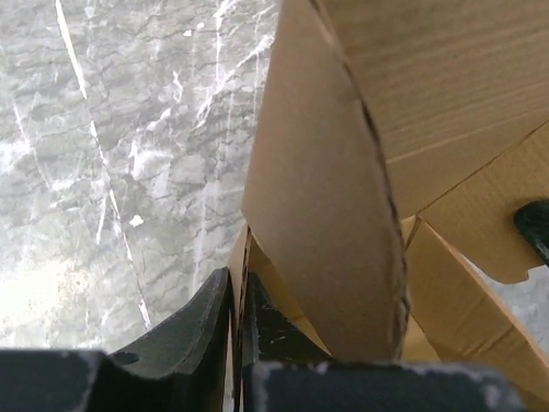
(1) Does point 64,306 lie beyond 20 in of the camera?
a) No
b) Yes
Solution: a) No
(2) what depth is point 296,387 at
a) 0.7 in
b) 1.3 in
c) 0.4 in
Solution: b) 1.3 in
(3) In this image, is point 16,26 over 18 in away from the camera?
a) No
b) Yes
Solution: a) No
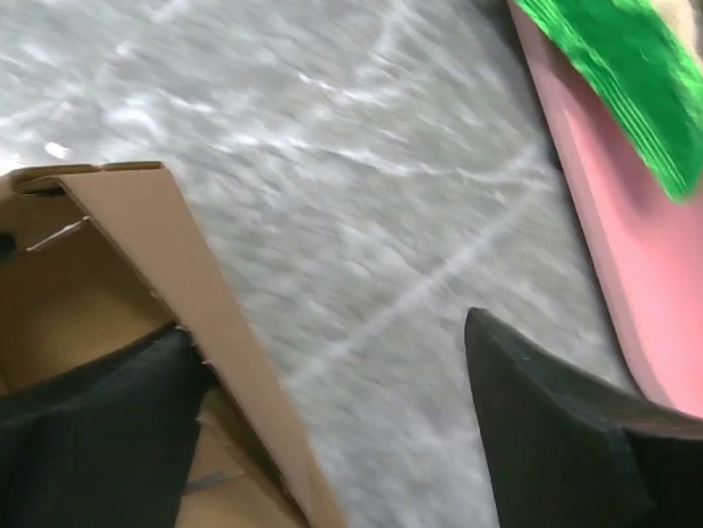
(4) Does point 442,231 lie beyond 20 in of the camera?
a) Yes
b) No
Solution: b) No
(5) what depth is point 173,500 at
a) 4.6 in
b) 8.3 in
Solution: a) 4.6 in
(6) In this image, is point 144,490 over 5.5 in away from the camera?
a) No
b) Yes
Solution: a) No
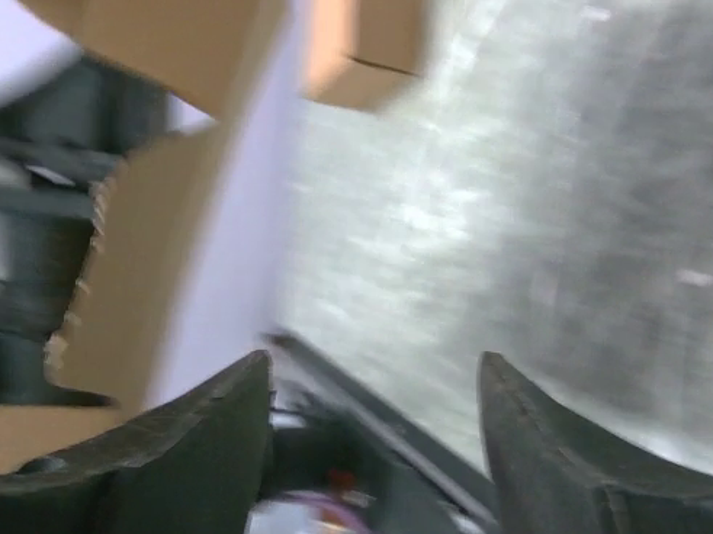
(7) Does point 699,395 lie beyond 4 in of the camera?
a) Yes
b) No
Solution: a) Yes
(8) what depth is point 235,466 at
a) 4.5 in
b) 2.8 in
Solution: a) 4.5 in
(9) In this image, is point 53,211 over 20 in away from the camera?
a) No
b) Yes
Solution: a) No
